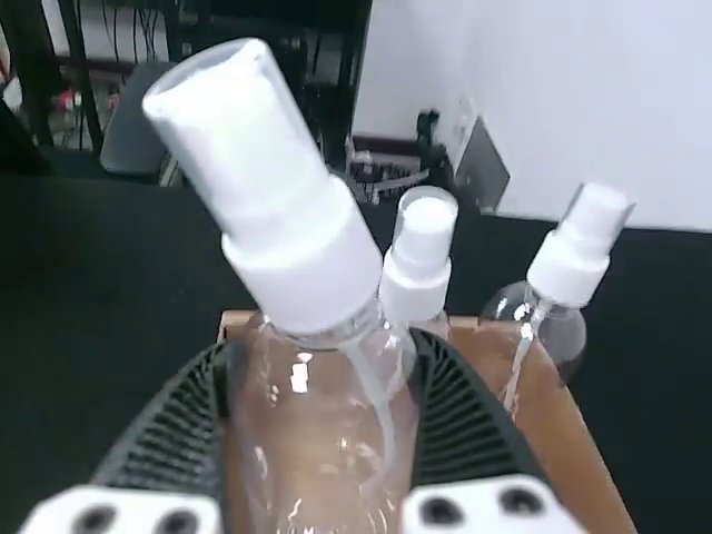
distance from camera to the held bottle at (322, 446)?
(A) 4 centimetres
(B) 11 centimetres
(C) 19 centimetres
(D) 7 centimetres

(B)

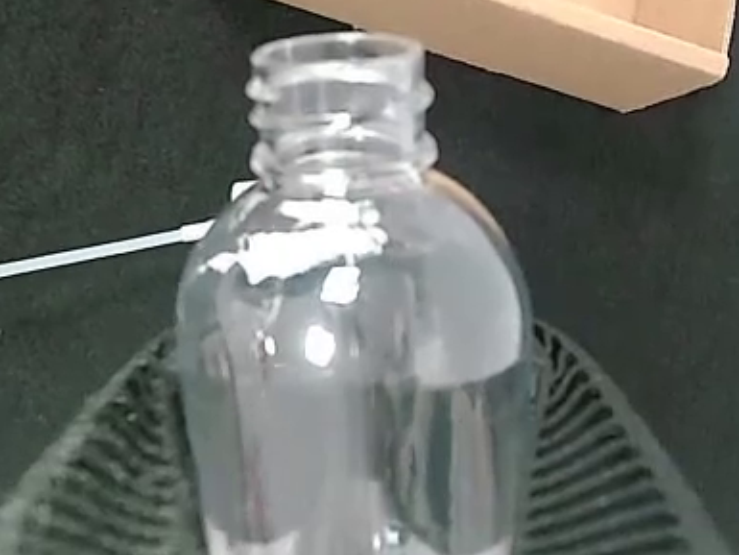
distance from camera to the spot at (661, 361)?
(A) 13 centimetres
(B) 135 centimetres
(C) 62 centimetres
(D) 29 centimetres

(D)

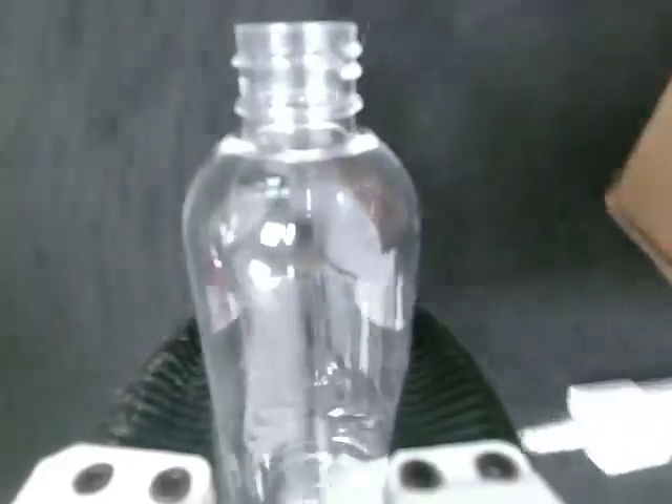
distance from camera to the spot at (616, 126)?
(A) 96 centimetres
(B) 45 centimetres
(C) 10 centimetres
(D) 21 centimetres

(C)

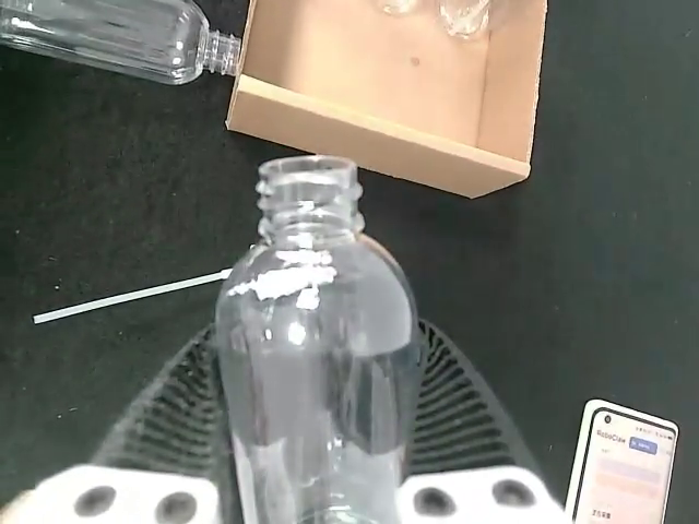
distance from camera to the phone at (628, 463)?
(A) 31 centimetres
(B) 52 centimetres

(A)

